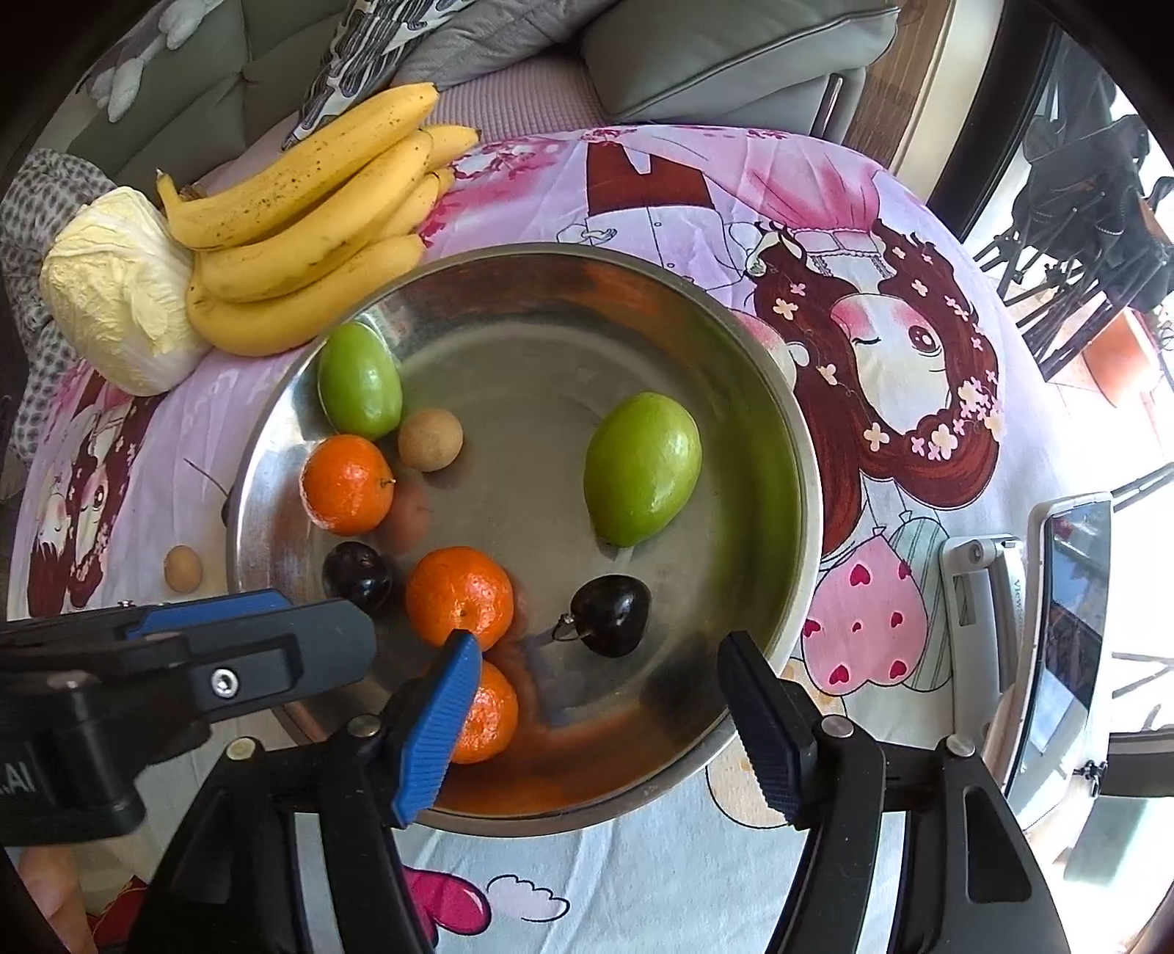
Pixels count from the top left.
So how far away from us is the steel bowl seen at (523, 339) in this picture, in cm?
about 20.1 centimeters
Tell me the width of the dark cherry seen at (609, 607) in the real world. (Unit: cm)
about 2.6 centimeters
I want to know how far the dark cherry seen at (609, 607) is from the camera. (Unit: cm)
about 14.2 centimeters
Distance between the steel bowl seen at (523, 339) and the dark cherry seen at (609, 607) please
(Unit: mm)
about 133 millimeters
